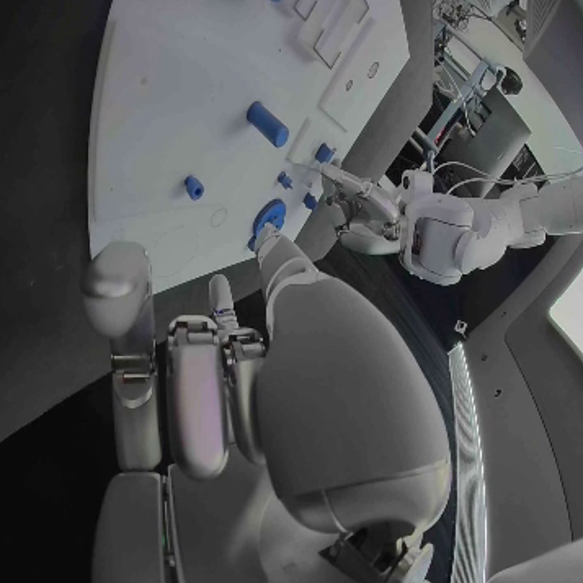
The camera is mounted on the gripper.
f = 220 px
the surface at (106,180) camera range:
103mm
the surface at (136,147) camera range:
107mm
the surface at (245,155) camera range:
193mm
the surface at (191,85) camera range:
109mm
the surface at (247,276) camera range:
435mm
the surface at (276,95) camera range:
169mm
